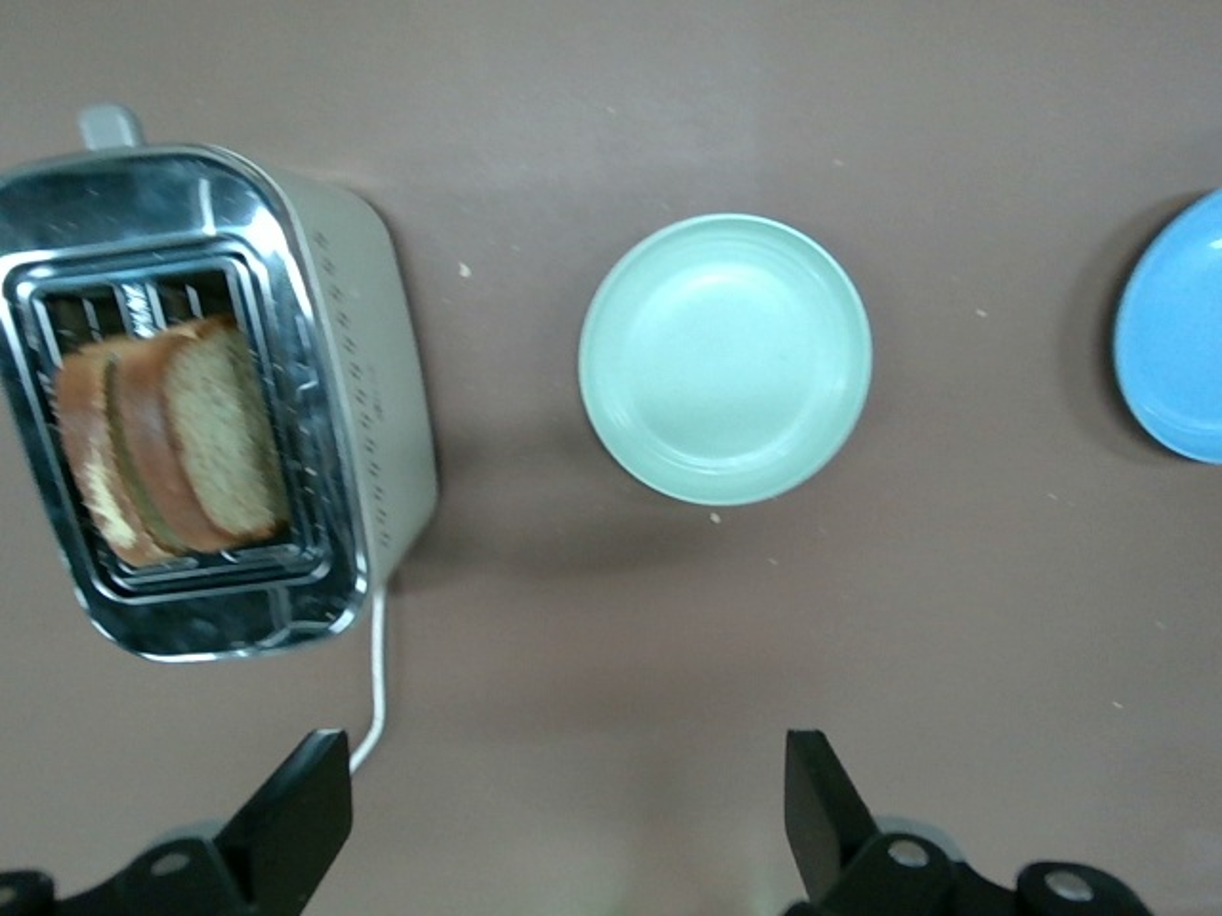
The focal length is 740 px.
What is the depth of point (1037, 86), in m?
0.488
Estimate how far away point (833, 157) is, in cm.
49.6
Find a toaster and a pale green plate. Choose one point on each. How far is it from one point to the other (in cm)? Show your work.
Toaster: pixel (128, 237), depth ~ 32.5 cm
Pale green plate: pixel (722, 367), depth ~ 52.4 cm
Difference across the image ~ 29.3 cm
Depth difference = 52.4 - 32.5 = 19.9 cm
Straight-line distance = sqrt(difference across the image**2 + depth difference**2) = sqrt(29.3**2 + 19.9**2) = 35.4 cm
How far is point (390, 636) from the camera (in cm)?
57.7
